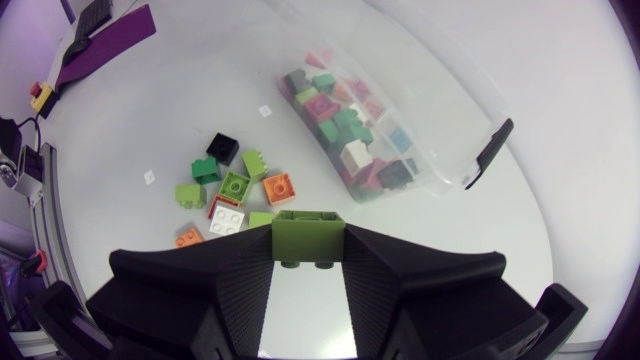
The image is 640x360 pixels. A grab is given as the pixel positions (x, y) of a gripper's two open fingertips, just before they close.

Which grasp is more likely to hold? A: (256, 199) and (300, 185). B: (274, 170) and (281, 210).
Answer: A

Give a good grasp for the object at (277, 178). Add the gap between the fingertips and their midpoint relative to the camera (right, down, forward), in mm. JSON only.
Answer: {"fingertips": [[258, 199], [299, 185]], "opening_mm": 54, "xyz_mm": [-40, 30, 280]}

